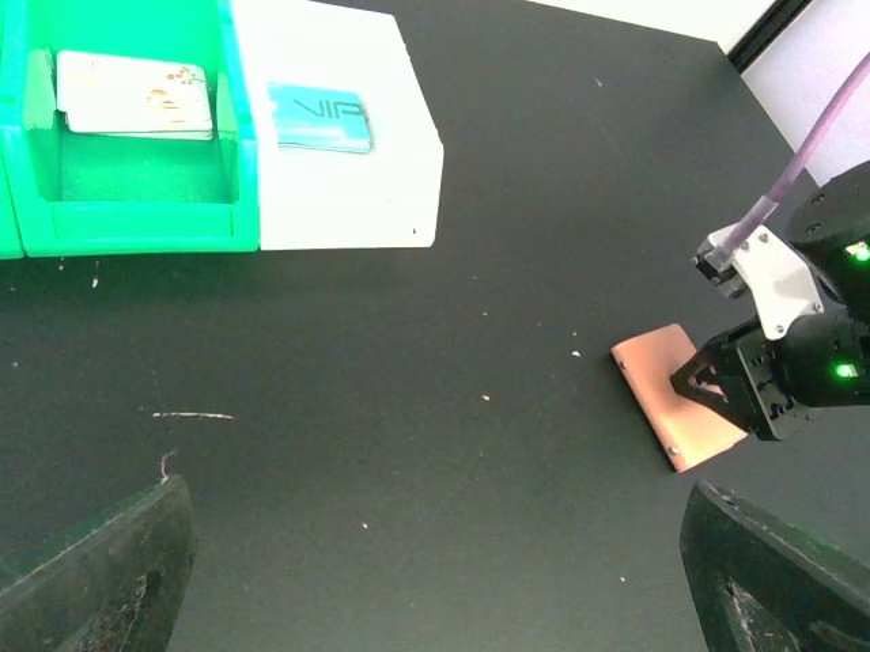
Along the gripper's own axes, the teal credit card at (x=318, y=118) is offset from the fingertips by 10.0 cm left, 4.1 cm up and 38.2 cm forward.
